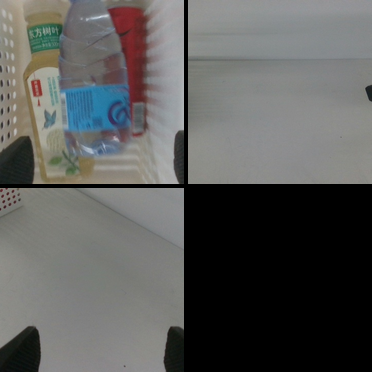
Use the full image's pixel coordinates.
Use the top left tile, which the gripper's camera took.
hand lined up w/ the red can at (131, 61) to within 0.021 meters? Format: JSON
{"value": false}
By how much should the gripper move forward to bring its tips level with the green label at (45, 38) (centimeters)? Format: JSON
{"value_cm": 16}
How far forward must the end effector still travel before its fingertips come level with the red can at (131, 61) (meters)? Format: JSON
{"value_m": 0.14}
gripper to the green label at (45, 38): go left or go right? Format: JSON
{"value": "left"}
